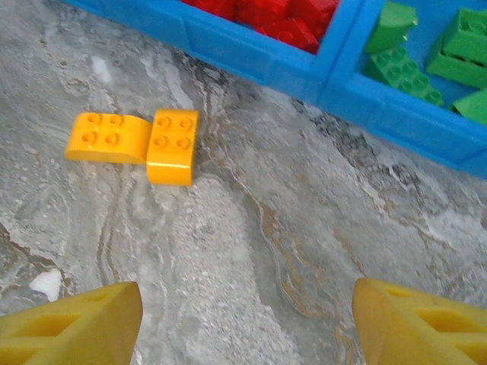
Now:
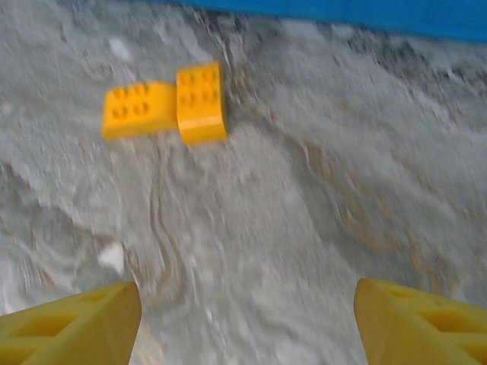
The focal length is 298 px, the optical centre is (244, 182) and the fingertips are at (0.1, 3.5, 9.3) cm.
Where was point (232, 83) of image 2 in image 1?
[205, 133]
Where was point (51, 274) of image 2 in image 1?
out of view
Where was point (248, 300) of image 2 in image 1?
[181, 348]
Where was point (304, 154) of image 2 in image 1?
[259, 215]
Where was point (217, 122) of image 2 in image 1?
[185, 169]
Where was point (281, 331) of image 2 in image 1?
out of view
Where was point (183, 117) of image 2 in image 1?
[153, 156]
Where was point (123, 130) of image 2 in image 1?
[88, 154]
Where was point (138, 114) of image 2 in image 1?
[108, 142]
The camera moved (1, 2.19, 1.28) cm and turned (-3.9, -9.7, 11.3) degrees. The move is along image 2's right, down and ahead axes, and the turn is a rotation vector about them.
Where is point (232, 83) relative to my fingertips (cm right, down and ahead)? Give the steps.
Match in image 1: (205, 133)
Lens distortion: small
Corrected for the turn = (205, 133) rotated by (3.9, 9.7, -11.3) degrees = (244, 116)
Disparity in y = 116 - 83 = 33 px
Pixels from centre = 116 - 182 = -66 px
Depth = (focal length · move down - pixels from centre · move ahead) / disparity = (298 · 2.19 - (-66) · 1.28) / 33 = (652.62 - (-84.48)) / 33 = 737.1 / 33 = 22.3 cm
Right of the camera = (x - centre x) · depth / focal length = (232 - 244) · 22.3 / 298 = -0.9 cm
Down from the camera = (y - centre y) · depth / focal length = (83 - 182) · 22.3 / 298 = -7.4 cm
Offset = (right, down, depth) - fingertips = (-0.9, -7.4, 22.3) - (0.1, 3.5, 9.3) = (-1.0, -10.9, 13.0) cm
Between the fingers? no
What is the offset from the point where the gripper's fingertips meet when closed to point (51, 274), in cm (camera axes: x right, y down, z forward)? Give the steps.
Match in image 1: out of view, so can't triangulate
Estimated depth ≈ 20.7 cm
Right of the camera ≈ -13.6 cm
Down from the camera ≈ 6.4 cm
Offset = (right, down, depth) - fingertips = (-13.6, 6.4, 20.7) - (0.1, 3.5, 9.3) = (-13.7, 2.9, 11.4) cm
Between the fingers? no
